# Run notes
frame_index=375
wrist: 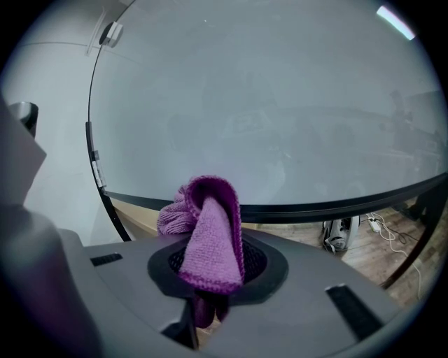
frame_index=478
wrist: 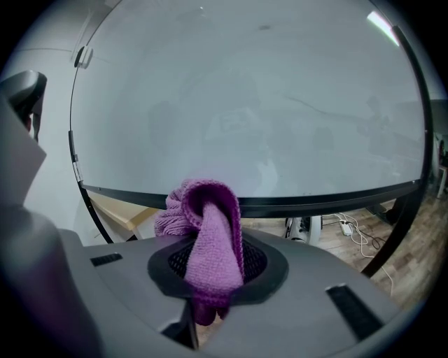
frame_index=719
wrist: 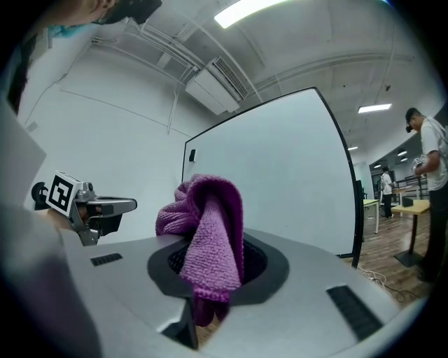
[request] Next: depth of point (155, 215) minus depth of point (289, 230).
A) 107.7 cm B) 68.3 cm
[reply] B
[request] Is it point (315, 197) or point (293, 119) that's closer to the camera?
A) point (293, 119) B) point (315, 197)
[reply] B
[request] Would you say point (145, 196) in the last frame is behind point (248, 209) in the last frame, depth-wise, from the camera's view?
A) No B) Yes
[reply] B
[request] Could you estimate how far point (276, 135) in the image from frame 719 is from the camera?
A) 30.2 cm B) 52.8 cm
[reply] B
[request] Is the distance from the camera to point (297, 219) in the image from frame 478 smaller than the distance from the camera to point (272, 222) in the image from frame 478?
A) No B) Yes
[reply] B
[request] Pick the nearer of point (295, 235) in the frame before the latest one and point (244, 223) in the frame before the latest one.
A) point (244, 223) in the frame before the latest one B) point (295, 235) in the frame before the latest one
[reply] B
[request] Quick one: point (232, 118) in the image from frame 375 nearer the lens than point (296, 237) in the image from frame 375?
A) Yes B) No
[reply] A
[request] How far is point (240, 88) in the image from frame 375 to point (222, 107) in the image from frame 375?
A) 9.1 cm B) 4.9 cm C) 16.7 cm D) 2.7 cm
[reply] B
